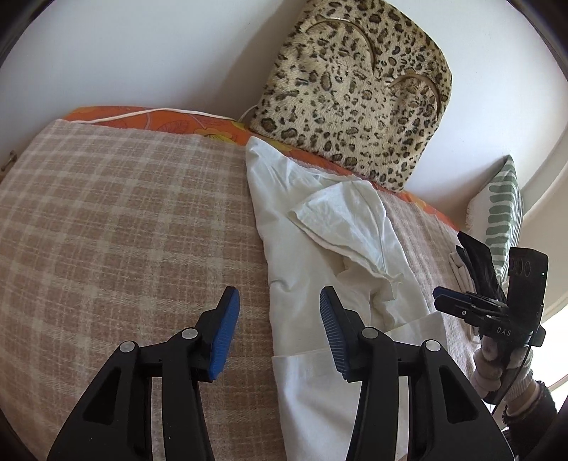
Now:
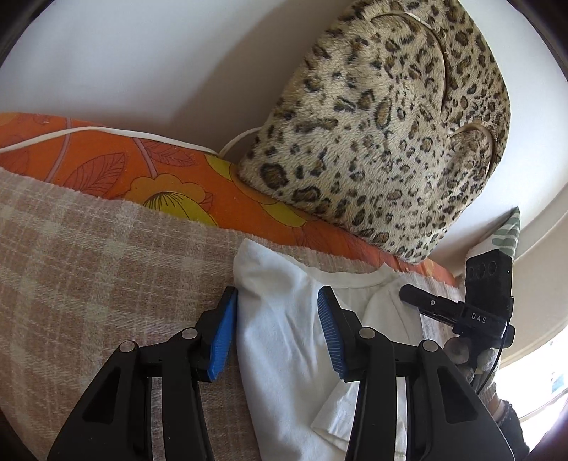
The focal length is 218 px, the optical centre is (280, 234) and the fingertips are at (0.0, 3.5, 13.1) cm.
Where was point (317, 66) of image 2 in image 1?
[281, 65]
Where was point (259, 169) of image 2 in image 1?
[260, 122]
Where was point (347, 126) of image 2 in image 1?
[306, 93]
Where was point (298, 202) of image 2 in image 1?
[285, 139]
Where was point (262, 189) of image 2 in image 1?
[263, 133]
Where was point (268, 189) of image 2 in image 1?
[266, 133]
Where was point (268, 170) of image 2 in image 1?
[265, 122]
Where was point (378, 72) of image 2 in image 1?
[315, 59]
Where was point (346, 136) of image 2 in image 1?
[306, 98]
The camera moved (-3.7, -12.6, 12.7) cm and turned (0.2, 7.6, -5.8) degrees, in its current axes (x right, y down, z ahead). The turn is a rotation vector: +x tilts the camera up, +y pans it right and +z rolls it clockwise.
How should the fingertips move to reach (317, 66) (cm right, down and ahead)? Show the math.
In image 1: (281, 65)
Lens distortion: significant, but it mostly cancels in the depth
Without the rotation = (281, 65) rotated by (-0.2, -7.6, 5.8) degrees = (269, 65)
Disparity in x = 269 - 317 = -48 px
Pixels from centre = 269 - 280 = -11 px
Depth = (focal length * move right - pixels from centre * move ahead) / disparity = (218 * (-3.7) - (-11) * 12.7) / (-48) = (-806.6 - (-139.7)) / (-48) = -666.9 / (-48) = 13.9 cm
Right of the camera ~ 3.1 cm
Down from the camera ~ -14.1 cm
Offset = (right, down, depth) - fingertips = (3.1, -14.1, 13.9) - (0.0, 3.5, 13.1) = (3.1, -17.6, 0.8) cm
Between the fingers? no
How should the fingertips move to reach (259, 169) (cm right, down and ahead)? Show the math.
In image 1: (260, 122)
Lens distortion: too large to triangulate
Depth ~ 17.9 cm
Right of the camera ~ -1.8 cm
Down from the camera ~ -5.6 cm
Offset = (right, down, depth) - fingertips = (-1.8, -5.6, 17.9) - (0.0, 3.5, 13.1) = (-1.8, -9.1, 4.8) cm
Between the fingers? no
